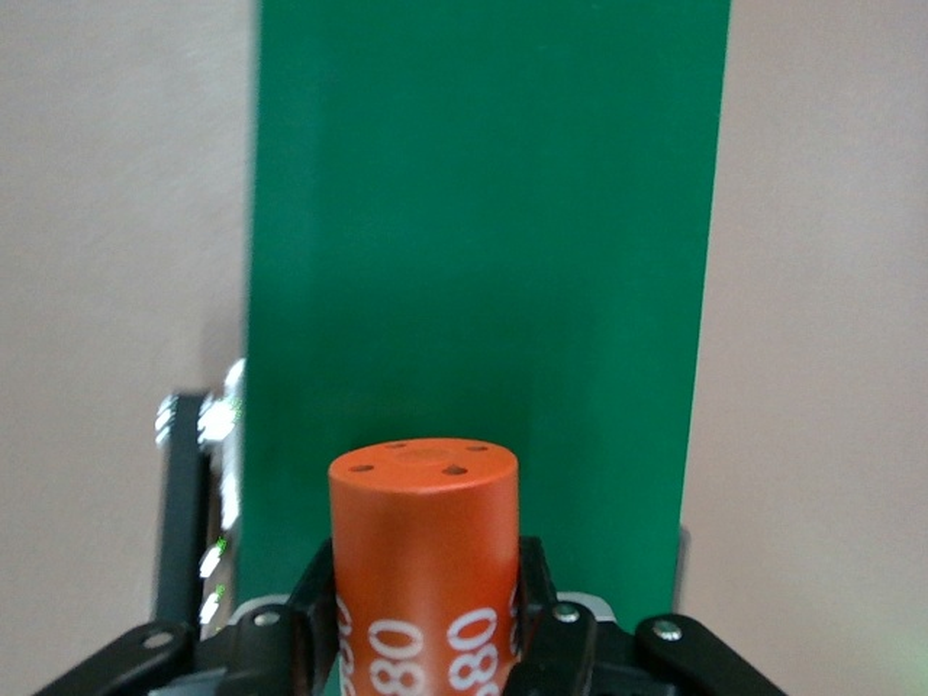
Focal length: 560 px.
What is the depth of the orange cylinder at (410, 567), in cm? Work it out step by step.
Real size ≈ 4.2 cm
Opposite edges: (335, 567), (516, 567)
Size in pixels = 516 − 335 = 181 px
Depth = focal length × real size / size in pixels = 560 × 4.2 / 181 = 13.0 cm
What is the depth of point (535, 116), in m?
0.172
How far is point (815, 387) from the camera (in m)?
0.303
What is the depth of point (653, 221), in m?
0.183
